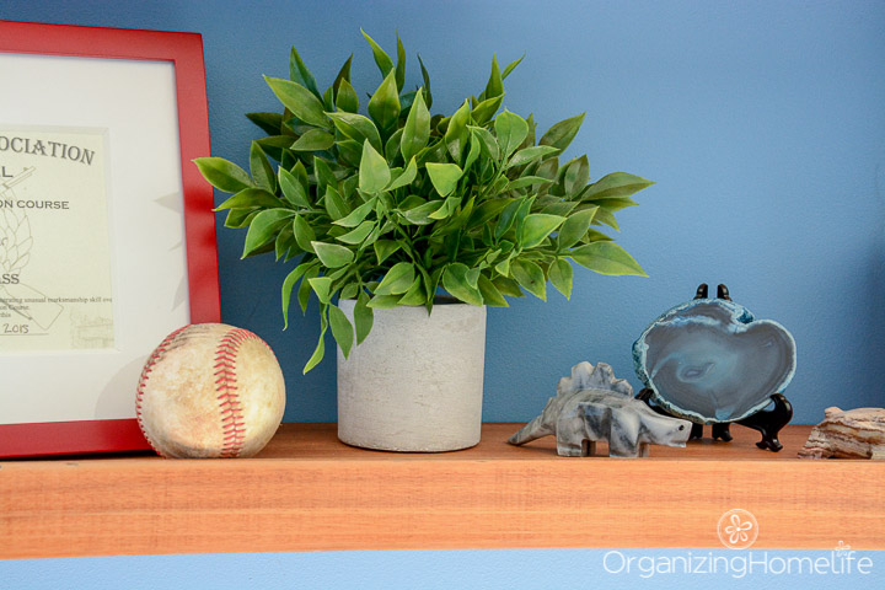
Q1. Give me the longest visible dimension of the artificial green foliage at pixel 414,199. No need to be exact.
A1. Around 218 millimetres

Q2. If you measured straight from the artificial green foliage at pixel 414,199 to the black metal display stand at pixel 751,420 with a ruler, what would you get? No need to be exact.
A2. Around 226 millimetres

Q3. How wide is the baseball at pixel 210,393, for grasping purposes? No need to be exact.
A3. Around 73 millimetres

